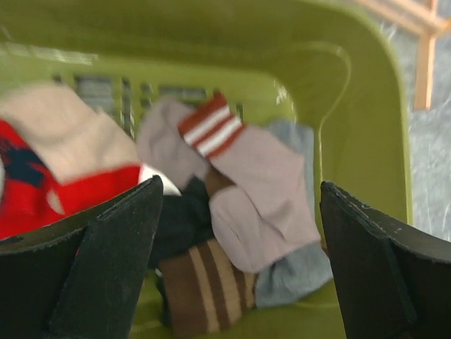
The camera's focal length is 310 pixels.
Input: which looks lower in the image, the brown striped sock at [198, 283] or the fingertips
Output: the brown striped sock at [198, 283]
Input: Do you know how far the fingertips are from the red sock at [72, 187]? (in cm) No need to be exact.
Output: about 16 centimeters
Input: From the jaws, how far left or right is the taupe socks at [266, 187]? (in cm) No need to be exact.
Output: 2 centimeters to the right
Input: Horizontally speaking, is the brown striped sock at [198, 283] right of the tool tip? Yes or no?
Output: no
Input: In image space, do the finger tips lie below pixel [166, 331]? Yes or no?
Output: no
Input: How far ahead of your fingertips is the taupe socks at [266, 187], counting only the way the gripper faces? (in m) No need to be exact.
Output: about 0.09 meters
